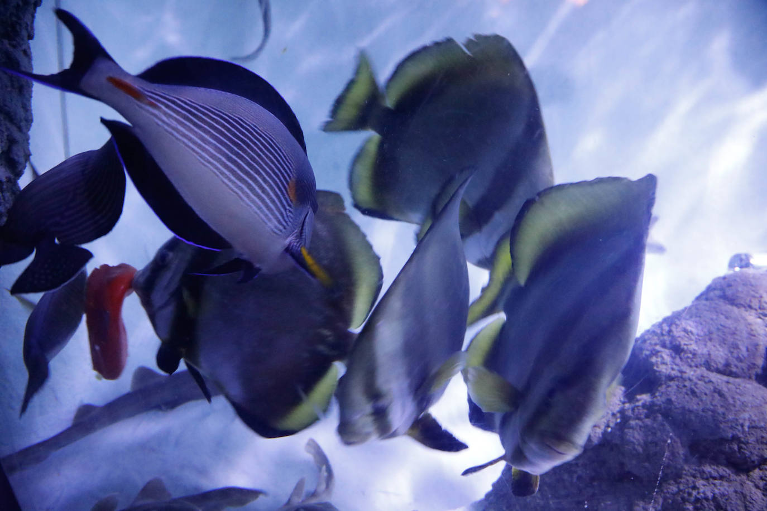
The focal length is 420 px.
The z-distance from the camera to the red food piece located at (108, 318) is 43.6 cm.
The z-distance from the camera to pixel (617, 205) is 33.9 cm.
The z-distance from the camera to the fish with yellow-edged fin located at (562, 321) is 32.6 cm.
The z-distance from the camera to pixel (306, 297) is 28.9 cm.
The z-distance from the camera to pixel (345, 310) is 30.5 cm.
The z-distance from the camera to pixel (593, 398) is 28.5 cm.
